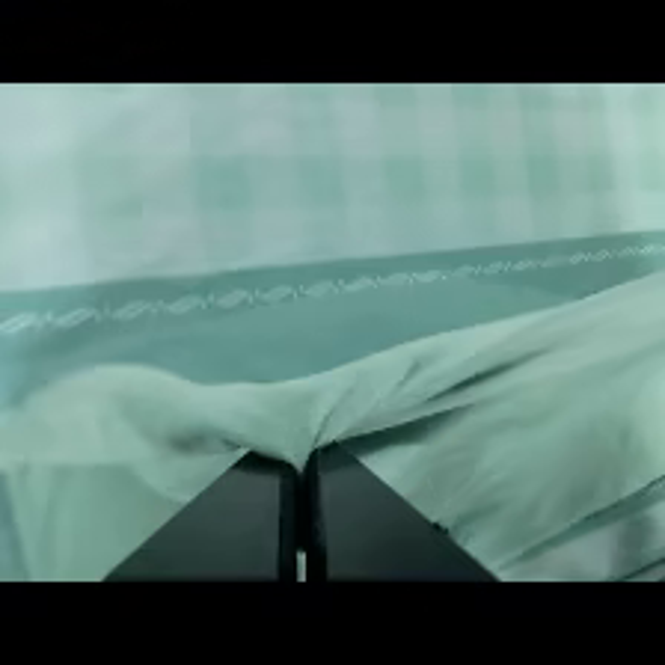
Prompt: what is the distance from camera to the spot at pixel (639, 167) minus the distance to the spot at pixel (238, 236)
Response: 21.3 cm

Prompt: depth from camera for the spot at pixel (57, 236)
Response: 43.7 cm

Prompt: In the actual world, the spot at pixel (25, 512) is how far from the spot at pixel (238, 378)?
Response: 15.7 cm

